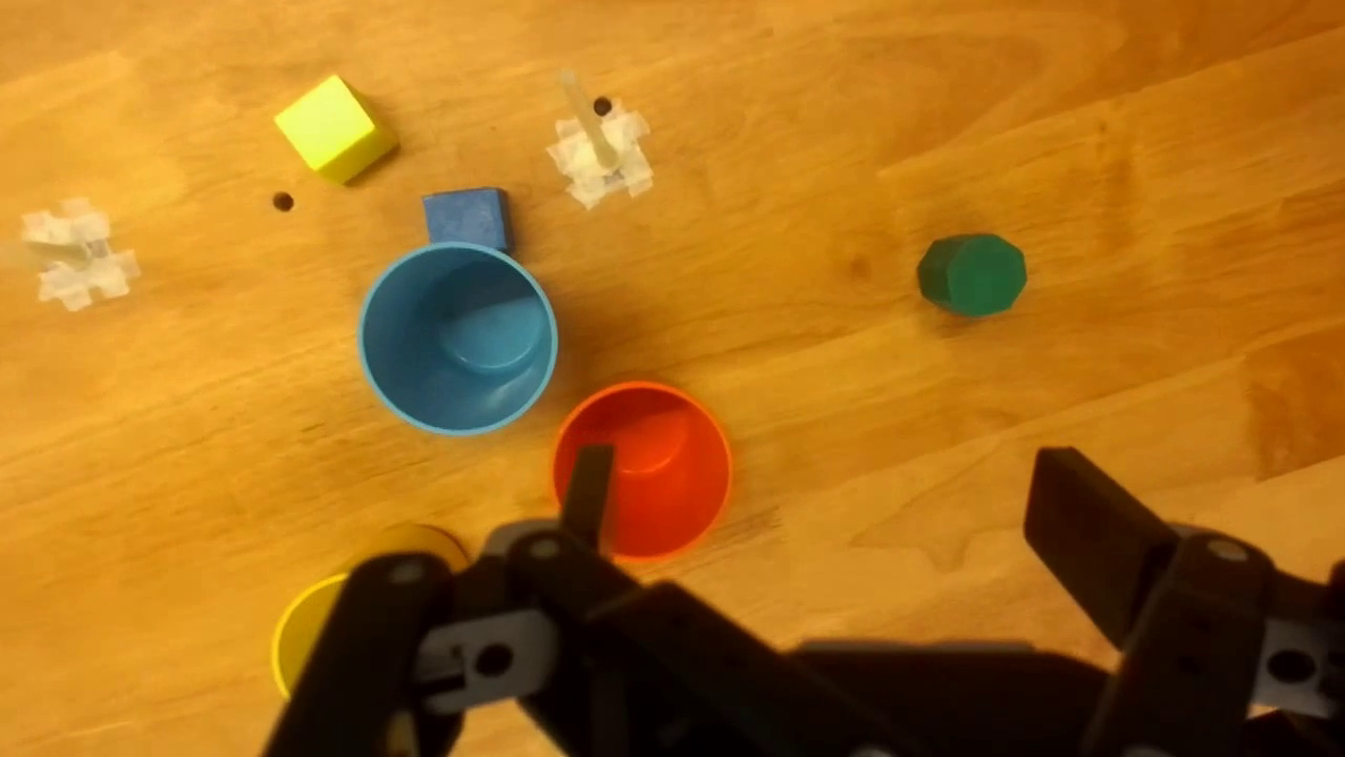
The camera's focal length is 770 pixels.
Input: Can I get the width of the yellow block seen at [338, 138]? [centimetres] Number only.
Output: 3.5
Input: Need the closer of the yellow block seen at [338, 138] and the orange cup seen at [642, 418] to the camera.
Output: yellow block
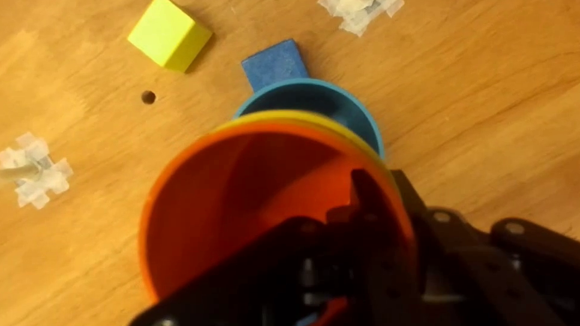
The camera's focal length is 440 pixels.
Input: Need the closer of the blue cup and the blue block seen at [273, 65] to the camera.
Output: blue cup
